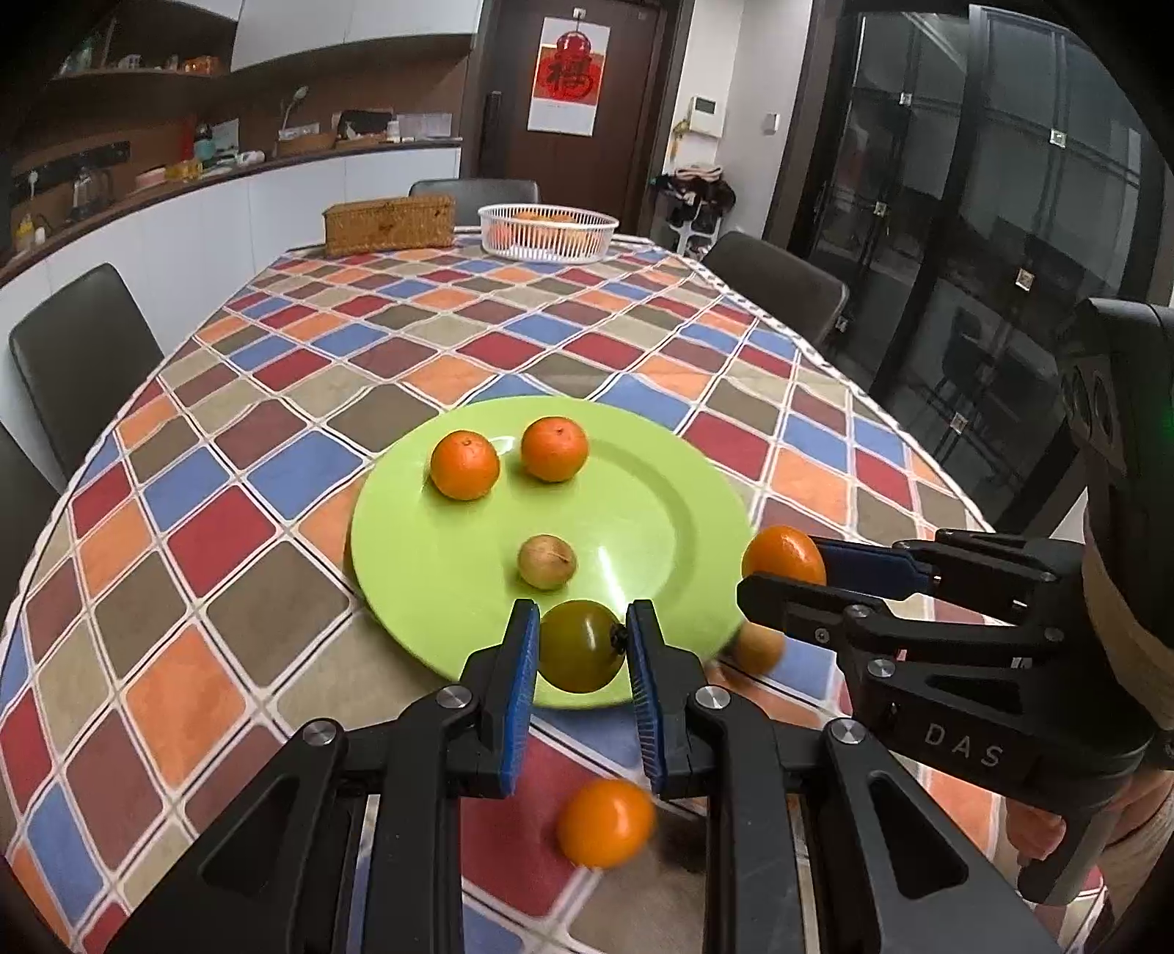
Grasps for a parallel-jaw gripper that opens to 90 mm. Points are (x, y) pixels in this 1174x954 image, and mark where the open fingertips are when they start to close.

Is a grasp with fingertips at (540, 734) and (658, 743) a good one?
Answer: No

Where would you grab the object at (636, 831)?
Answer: [[567, 766], [634, 885]]

